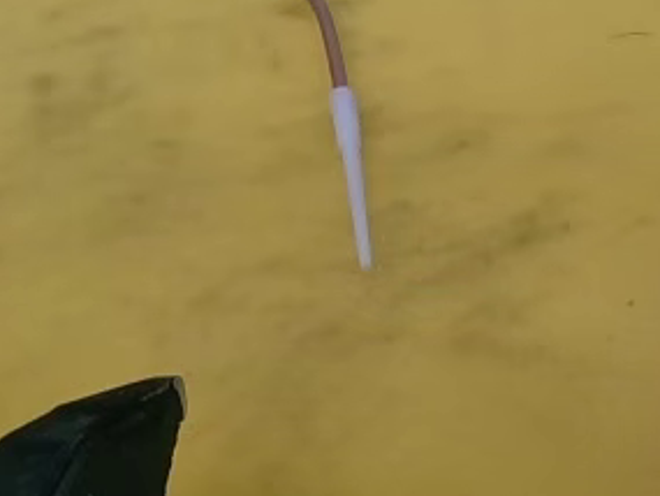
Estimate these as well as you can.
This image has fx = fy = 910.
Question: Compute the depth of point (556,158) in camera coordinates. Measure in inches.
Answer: Around 6.9 inches.

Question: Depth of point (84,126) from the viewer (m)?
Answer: About 0.190 metres from the camera.

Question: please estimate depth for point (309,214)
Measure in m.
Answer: 0.168 metres or so.

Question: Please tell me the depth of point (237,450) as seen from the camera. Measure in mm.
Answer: It's 134 millimetres away.

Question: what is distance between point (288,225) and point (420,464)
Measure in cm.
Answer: 5.5 centimetres or so.

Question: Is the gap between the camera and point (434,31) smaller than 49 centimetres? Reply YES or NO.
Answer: YES.

